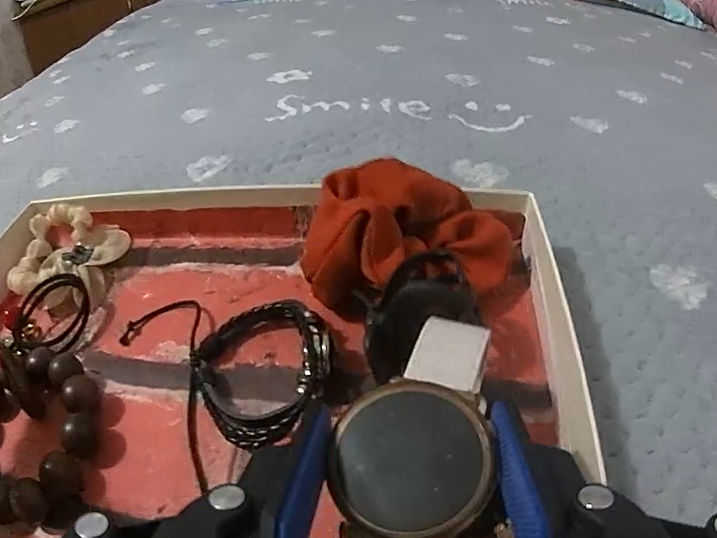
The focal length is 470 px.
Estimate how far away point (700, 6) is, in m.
0.939
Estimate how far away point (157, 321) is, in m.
0.213
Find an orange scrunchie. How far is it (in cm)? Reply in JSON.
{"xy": [383, 210], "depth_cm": 18.9}
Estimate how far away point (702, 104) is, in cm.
47.6
